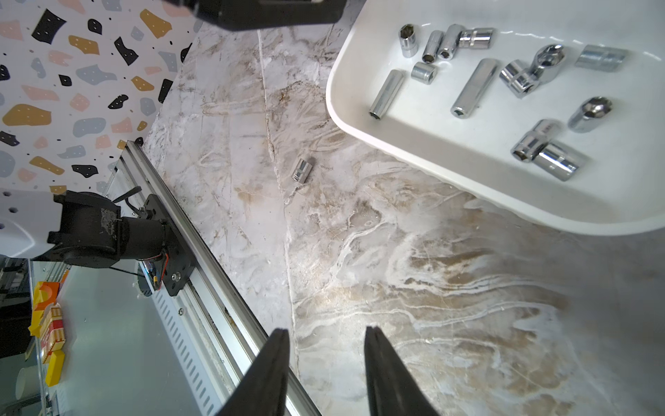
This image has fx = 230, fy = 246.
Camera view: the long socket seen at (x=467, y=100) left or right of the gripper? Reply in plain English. To bring the tool in line with the long socket seen at (x=467, y=100), nudge it right.
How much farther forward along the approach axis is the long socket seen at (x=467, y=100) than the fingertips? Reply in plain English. For the fingertips to be even with the long socket seen at (x=467, y=100), the arm must advance 0.181 meters.
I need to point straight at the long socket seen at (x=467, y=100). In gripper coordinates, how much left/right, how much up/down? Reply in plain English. Aligning the claw with the long socket seen at (x=467, y=100) in the gripper frame takes 0.133 meters right and 0.073 meters up.
